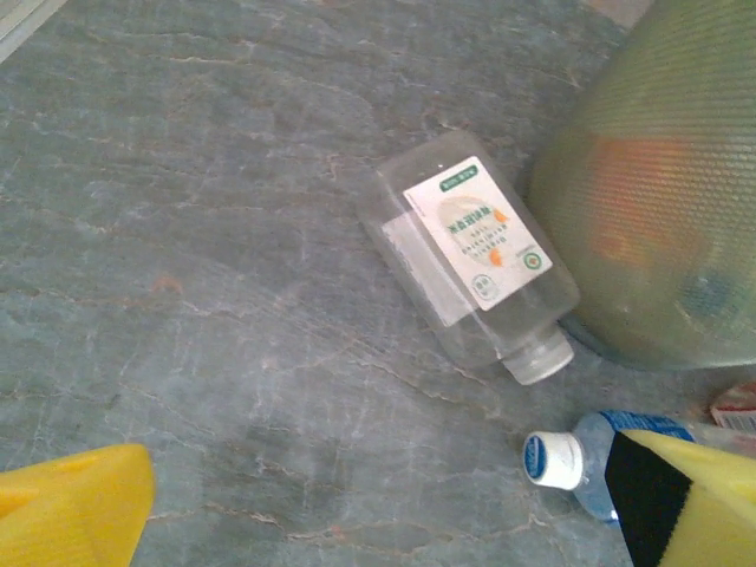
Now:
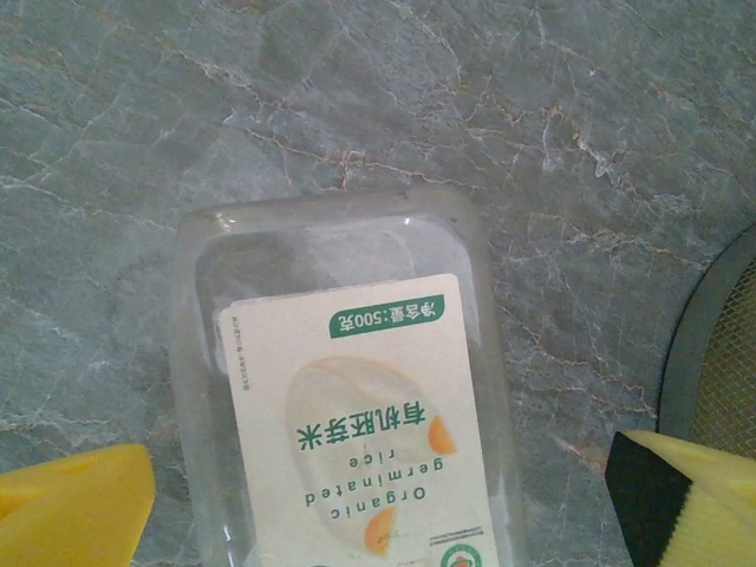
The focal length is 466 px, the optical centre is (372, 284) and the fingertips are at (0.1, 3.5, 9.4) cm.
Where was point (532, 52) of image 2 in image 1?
[404, 91]
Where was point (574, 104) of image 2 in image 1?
[433, 108]
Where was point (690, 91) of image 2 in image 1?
[491, 87]
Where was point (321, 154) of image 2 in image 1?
[317, 159]
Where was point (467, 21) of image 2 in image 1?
[367, 85]
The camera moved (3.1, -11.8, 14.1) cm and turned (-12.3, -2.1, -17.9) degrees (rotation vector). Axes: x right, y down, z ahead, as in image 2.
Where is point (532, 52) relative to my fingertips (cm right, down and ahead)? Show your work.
Same point in image 1: (404, 91)
Lens distortion: small
Corrected for the turn = (404, 91) rotated by (12.3, 2.1, 17.9) degrees = (508, -14)
Disparity in y = -14 - 52 = -66 px
Pixels from centre = -14 - 284 = -298 px
Depth = (focal length · move down - pixels from centre · move ahead) / disparity = (466 · (-11.8) - (-298) · 14.1) / (-66) = (-5498.8 - (-4201.8)) / (-66) = -1297 / (-66) = 19.7 cm
Right of the camera = (x - centre x) · depth / focal length = (532 - 372) · 19.7 / 466 = 6.8 cm
Down from the camera = (y - centre y) · depth / focal length = (52 - 284) · 19.7 / 466 = -9.8 cm
Offset = (right, down, depth) - fingertips = (6.8, -9.8, 19.7) - (0.1, 3.5, 9.4) = (6.7, -13.3, 10.3) cm
Between the fingers? no
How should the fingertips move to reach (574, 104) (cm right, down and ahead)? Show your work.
Same point in image 1: (433, 108)
Lens distortion: small
Corrected for the turn = (433, 108) rotated by (12.3, 2.1, 17.9) degrees = (532, 16)
Disparity in y = 16 - 104 = -88 px
Pixels from centre = 16 - 284 = -268 px
Depth = (focal length · move down - pixels from centre · move ahead) / disparity = (466 · (-11.8) - (-268) · 14.1) / (-88) = (-5498.8 - (-3778.8)) / (-88) = -1720 / (-88) = 19.5 cm
Right of the camera ≈ 8.6 cm
Down from the camera ≈ -7.6 cm
Offset = (right, down, depth) - fingertips = (8.6, -7.6, 19.5) - (0.1, 3.5, 9.4) = (8.5, -11.1, 10.1) cm
Between the fingers? no
